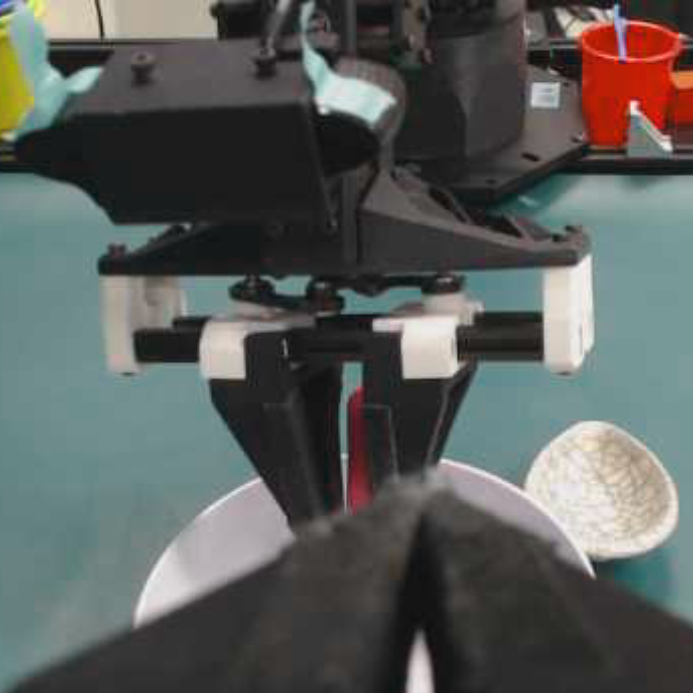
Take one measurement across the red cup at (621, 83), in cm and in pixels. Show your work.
Actual size ≈ 6.0 cm
Edges: (581, 83), (673, 83)
Size in the image = 673 - 581 = 92 px
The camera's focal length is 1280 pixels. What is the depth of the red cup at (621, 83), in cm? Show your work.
Depth = focal length × actual size / size in the image = 1280 × 6.0 / 92 = 83.5 cm
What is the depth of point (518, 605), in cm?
7.8
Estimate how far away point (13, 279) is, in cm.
71.3
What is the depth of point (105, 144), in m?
0.28
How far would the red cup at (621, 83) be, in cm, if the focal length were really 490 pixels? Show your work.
Depth = focal length × actual size / size in the image = 490 × 6.0 / 92 = 32.0 cm
